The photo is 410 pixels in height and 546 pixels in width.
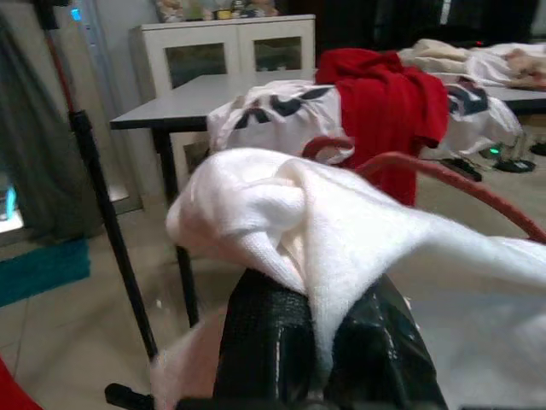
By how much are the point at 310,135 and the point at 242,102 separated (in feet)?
0.46

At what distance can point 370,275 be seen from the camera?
2.43 inches

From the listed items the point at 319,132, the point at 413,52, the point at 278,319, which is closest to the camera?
the point at 278,319

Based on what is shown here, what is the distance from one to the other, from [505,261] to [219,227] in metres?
0.07

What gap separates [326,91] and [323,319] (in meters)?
0.57

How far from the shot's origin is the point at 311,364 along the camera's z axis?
2.40 inches

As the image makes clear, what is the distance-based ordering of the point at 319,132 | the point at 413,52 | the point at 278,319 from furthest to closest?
the point at 413,52, the point at 319,132, the point at 278,319

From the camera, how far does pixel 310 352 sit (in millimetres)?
60

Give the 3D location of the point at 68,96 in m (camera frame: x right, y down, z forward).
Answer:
(-0.335, -0.177, 0.555)

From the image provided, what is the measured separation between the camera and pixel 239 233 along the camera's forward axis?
0.213ft

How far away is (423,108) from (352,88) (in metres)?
0.12

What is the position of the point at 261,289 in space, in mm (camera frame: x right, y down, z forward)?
(-3, 15, 65)

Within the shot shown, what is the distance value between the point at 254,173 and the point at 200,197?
1.3 cm

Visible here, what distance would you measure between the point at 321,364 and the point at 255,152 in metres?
0.05

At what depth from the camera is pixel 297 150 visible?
60.2 centimetres

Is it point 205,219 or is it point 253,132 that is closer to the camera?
point 205,219

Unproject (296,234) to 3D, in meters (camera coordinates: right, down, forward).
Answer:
(0.004, 0.005, 0.067)

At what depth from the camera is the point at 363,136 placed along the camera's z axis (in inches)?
23.14

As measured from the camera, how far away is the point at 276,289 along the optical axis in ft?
0.20

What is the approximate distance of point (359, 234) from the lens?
65 millimetres

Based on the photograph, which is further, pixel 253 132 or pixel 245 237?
pixel 253 132

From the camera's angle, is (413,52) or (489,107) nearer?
(489,107)

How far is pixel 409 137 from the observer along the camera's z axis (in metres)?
0.57
